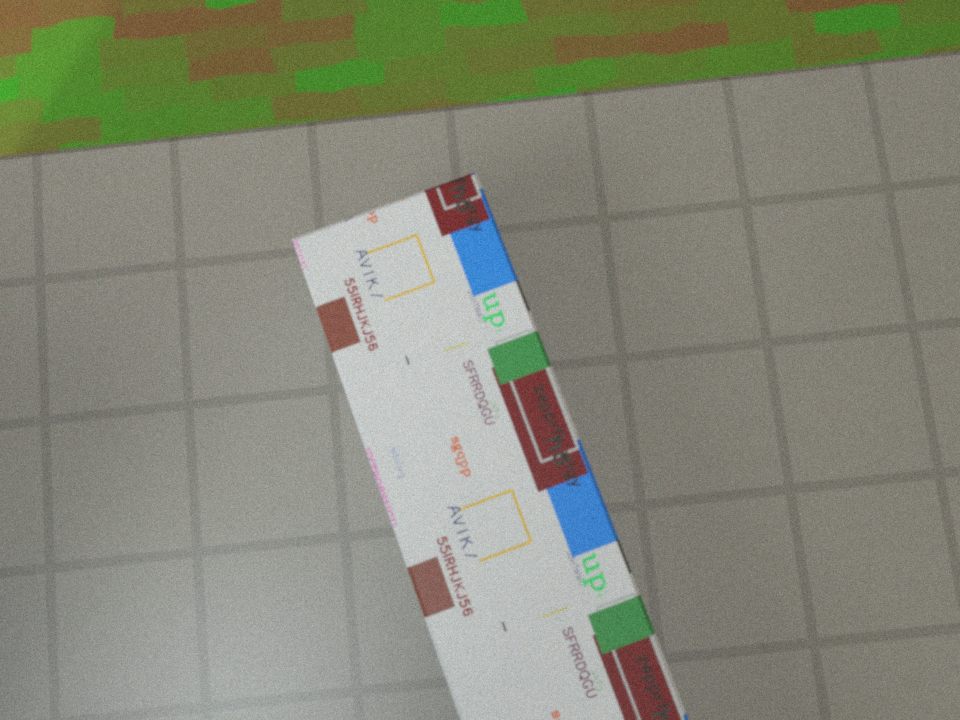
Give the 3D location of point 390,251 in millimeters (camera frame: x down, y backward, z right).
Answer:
(-24, -191, -19)

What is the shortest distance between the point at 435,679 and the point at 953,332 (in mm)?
156

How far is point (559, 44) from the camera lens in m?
1.186

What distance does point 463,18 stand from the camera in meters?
1.195

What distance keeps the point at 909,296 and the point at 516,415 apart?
113 millimetres

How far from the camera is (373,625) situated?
8.50 inches

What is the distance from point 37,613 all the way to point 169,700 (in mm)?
40

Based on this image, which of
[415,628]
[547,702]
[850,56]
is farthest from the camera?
[850,56]

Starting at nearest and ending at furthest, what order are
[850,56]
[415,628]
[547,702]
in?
[547,702]
[415,628]
[850,56]

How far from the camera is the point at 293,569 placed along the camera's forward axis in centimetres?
21.8

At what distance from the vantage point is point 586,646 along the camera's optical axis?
0.178 metres

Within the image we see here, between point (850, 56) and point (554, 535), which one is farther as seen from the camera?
point (850, 56)

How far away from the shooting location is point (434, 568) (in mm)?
181

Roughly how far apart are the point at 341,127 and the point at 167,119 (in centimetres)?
105.7

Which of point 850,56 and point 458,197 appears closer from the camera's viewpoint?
point 458,197

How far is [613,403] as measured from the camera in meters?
0.222

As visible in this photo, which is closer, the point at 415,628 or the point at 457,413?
the point at 457,413

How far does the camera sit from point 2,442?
0.225 metres

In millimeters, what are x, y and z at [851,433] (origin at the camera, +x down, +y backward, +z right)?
(18, -220, 93)

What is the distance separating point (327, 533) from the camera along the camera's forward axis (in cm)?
21.9

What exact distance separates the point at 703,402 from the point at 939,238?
75 millimetres

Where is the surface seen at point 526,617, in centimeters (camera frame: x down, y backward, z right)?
(5.3, -17.9, 0.9)

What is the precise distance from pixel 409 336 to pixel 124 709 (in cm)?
11.8
